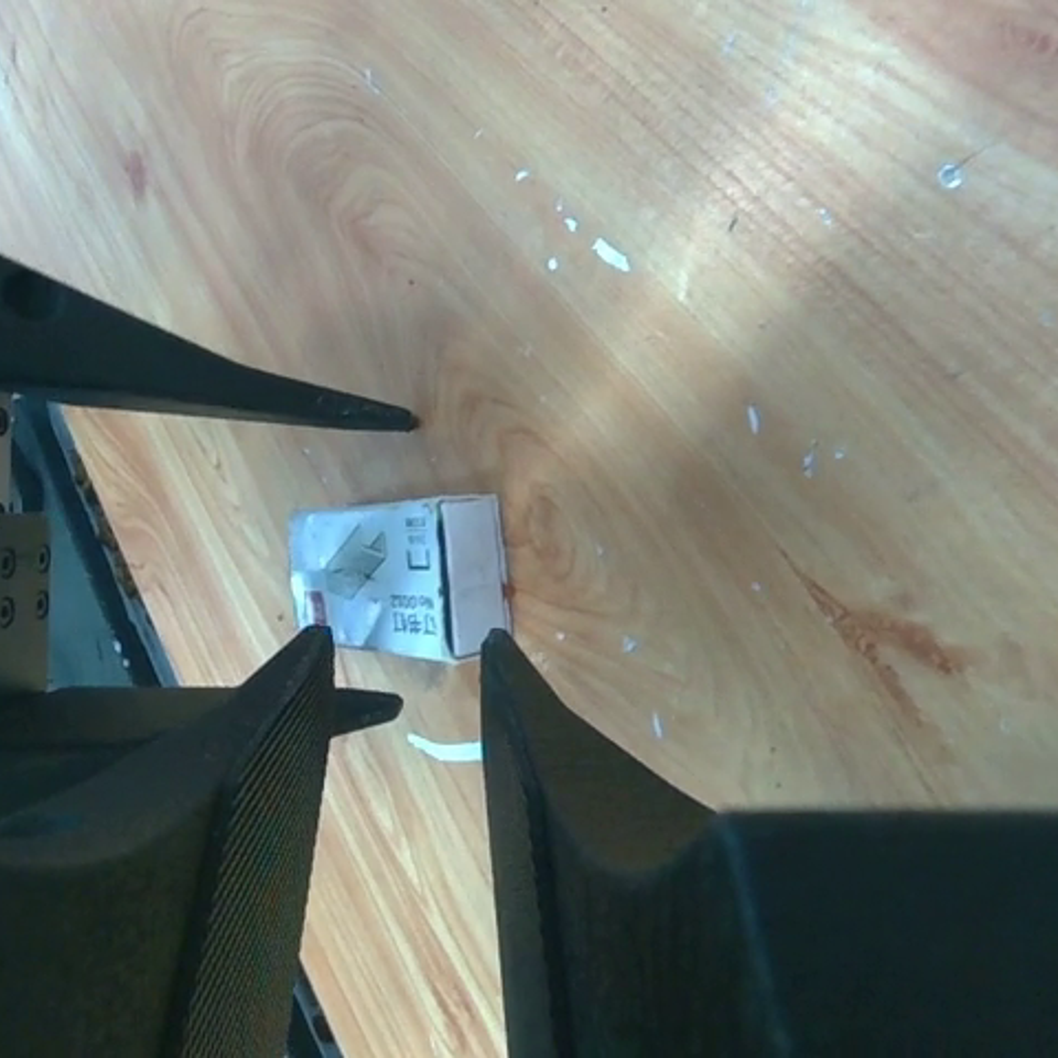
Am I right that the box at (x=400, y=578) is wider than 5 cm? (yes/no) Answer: No.
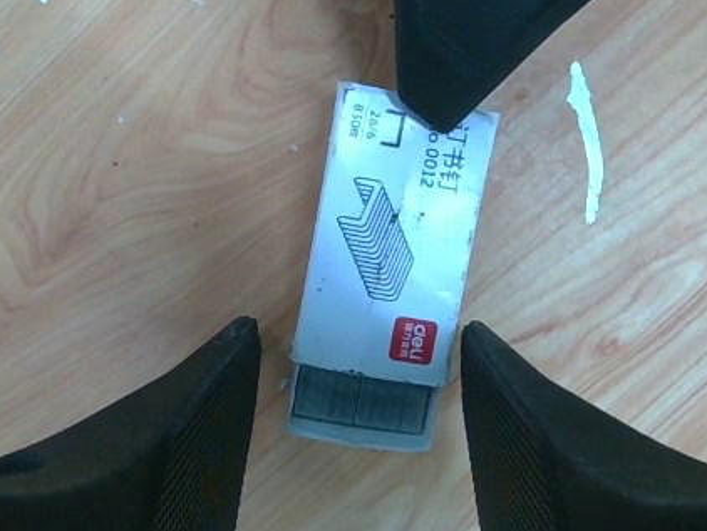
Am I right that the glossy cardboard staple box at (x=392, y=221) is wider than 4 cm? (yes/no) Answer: No.
